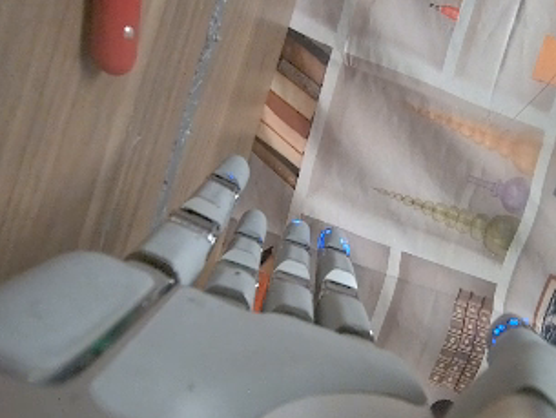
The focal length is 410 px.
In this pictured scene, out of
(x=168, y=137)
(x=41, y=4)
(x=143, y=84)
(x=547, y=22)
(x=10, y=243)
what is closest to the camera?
(x=41, y=4)

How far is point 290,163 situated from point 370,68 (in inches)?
6.18

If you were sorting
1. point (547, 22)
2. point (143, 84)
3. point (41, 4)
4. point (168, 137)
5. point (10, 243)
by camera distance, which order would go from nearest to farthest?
point (41, 4)
point (10, 243)
point (143, 84)
point (168, 137)
point (547, 22)

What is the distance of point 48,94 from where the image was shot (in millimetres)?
157

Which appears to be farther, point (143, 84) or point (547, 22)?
point (547, 22)

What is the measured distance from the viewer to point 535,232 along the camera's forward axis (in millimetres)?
512

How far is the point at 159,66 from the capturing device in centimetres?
22.8

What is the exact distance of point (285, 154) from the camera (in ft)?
1.777

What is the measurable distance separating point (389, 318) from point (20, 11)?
498mm

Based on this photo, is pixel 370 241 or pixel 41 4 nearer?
pixel 41 4

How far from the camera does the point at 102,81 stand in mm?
184

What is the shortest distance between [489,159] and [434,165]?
7.5 cm

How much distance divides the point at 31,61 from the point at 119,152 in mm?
74

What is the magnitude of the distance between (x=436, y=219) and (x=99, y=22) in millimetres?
475

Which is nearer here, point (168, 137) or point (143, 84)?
point (143, 84)

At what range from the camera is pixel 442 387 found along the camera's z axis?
0.541 meters

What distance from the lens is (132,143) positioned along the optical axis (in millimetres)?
225

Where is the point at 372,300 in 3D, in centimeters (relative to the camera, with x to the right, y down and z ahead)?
(13.1, 11.4, 53.4)

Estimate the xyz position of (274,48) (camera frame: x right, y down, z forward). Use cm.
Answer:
(0.0, -17.6, 49.3)

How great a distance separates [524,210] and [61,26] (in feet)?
1.799

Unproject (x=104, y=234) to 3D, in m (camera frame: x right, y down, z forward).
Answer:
(-0.086, 0.012, 0.228)

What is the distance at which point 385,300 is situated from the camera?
533 millimetres

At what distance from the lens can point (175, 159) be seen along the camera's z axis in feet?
0.955
